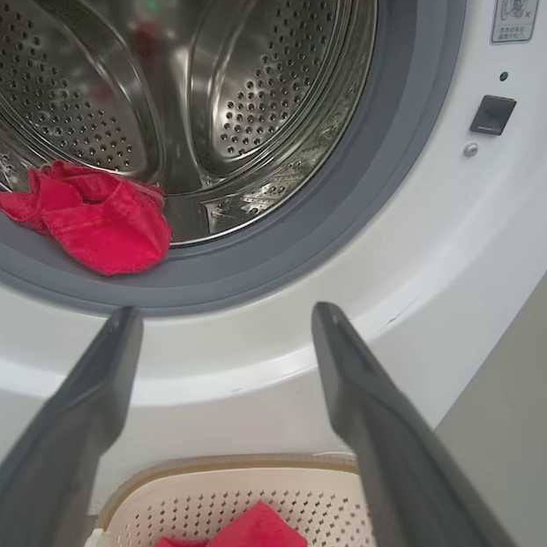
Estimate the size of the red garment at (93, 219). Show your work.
Real span ≈ 13.0 cm
Edge pixels: (0, 192), (169, 242)
Span in pixels = √((169 − 0)² + (242 − 192)²) = 176 px
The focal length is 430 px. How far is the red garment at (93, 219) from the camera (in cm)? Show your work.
Distance from the camera = focal length × real span / span in pixels = 430 × 13.0 / 176 = 31.8 cm
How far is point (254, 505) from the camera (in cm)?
42.9
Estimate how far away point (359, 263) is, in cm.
31.8
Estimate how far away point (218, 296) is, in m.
0.32
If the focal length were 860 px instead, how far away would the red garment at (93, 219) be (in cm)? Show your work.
Distance from the camera = focal length × real span / span in pixels = 860 × 13.0 / 176 = 63.5 cm
